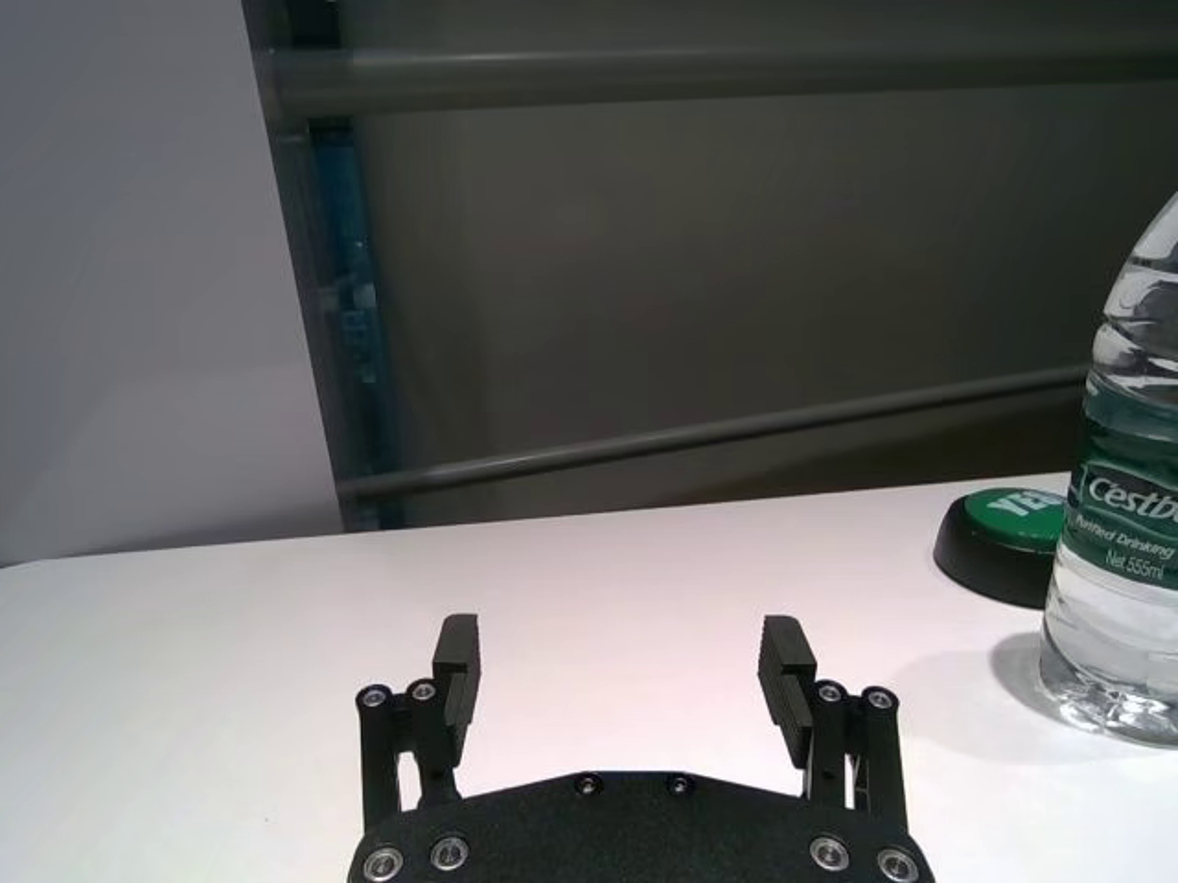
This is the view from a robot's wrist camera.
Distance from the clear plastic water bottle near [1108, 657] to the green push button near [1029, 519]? around 0.121 meters
